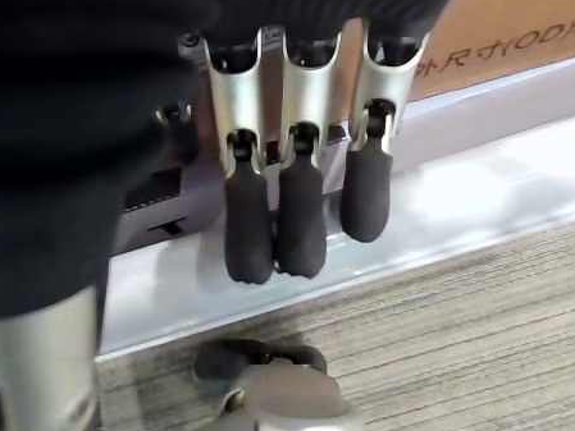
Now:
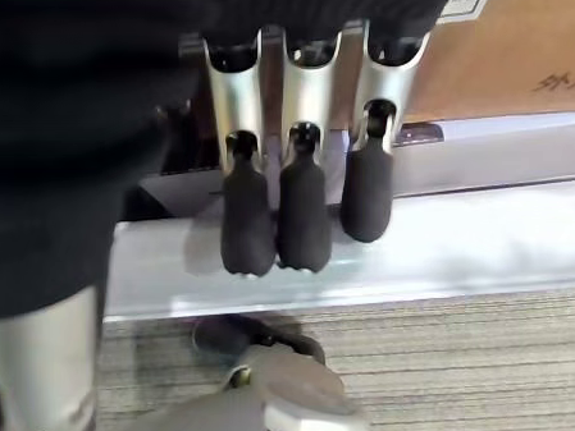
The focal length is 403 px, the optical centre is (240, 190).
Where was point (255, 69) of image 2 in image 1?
on the gripper
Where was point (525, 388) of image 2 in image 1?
[522, 349]
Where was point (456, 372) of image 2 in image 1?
[454, 349]
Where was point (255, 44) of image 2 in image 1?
on the gripper
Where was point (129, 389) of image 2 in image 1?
out of view
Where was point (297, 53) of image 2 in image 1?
on the gripper
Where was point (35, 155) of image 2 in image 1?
on the gripper
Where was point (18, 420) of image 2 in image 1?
on the gripper
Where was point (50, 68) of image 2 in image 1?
on the gripper
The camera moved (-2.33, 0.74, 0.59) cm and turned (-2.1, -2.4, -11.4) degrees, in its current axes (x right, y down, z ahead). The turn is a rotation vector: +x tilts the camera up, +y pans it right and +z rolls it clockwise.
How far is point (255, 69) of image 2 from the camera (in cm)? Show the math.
In image 1: it moves with the camera, so can't triangulate
Depth by eye ≈ 11.2 cm
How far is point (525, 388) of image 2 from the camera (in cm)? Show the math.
In image 1: (522, 349)
Lens distortion: small
With the camera's turn undone = (522, 349) rotated by (2.1, 2.4, 11.4) degrees = (506, 391)
Parallax in x = 506 - 525 = -19 px
Pixels from centre = 506 - 240 = 266 px
Depth = (focal length * move right - pixels from centre * move ahead) / parallax = (403 * (-2.33) - 266 * 0.59) / (-19) = (-938.99 - 156.94) / (-19) = -1095.93 / (-19) = 57.7 cm
